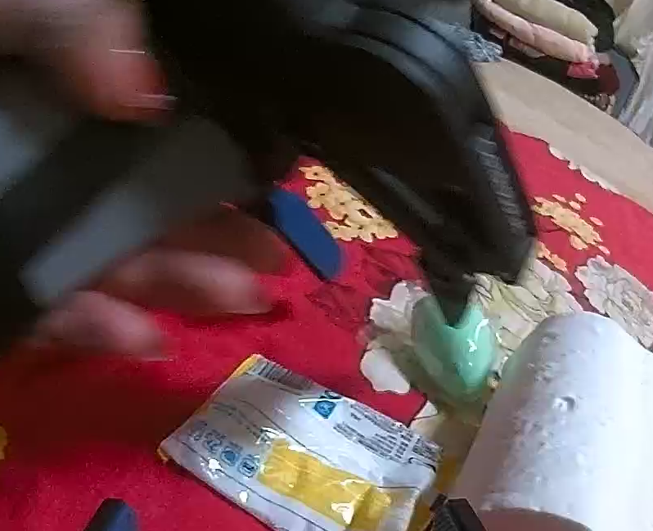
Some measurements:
camera proximity the spot at pixel x=617, y=3 vs the spot at pixel x=325, y=232:
The spot at pixel x=325, y=232.
farther one between the spot at pixel x=385, y=526 and the spot at pixel x=166, y=292:
The spot at pixel x=385, y=526.
far object the spot at pixel x=484, y=441 vs the spot at pixel x=303, y=210:
The spot at pixel x=303, y=210.
